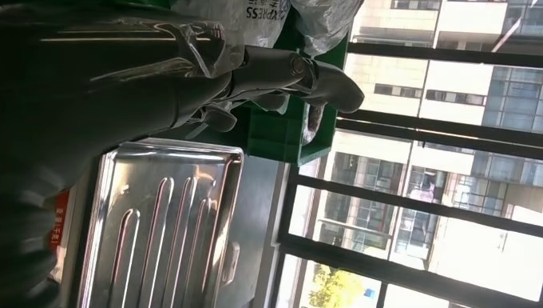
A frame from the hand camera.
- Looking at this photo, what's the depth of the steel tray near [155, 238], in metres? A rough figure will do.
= 0.3
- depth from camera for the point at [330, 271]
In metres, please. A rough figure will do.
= 2.3
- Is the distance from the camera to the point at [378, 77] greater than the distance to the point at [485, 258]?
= yes
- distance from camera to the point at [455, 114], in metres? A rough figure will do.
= 2.0
